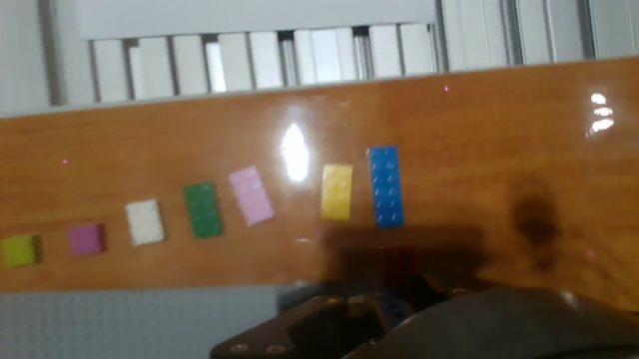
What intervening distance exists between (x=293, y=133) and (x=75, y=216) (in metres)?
0.136

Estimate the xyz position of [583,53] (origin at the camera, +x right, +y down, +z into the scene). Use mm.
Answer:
(157, -78, 276)

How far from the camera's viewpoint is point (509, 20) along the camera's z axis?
27.6 centimetres

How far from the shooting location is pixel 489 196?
272 mm

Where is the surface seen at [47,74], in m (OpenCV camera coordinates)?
(-0.164, -0.063, 0.267)

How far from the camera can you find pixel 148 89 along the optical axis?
27.0cm

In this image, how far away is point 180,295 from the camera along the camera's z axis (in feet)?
0.864

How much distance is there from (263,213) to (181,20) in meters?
0.125

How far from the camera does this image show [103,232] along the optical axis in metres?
0.263

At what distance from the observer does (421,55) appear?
0.274 metres

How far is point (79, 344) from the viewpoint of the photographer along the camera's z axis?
0.262 m

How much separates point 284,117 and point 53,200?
0.469 feet

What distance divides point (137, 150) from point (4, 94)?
85 mm

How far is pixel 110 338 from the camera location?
262 mm

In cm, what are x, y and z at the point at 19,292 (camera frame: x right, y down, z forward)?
(-17.8, 6.5, 26.3)

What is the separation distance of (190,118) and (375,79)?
0.113 meters

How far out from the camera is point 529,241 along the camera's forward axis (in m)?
0.273

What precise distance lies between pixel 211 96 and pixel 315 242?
10.7cm
